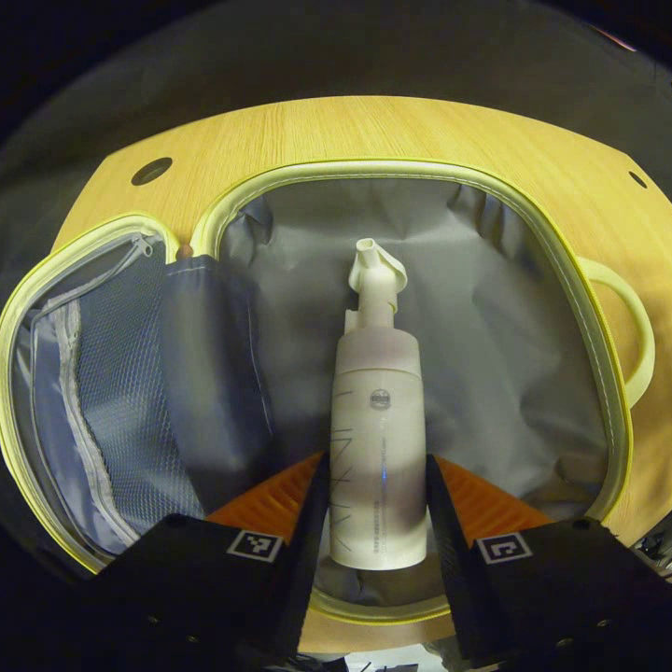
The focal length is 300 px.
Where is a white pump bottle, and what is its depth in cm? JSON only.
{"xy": [377, 404], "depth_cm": 13.6}
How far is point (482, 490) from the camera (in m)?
0.104
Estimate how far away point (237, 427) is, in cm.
12.5
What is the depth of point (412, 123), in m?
0.273
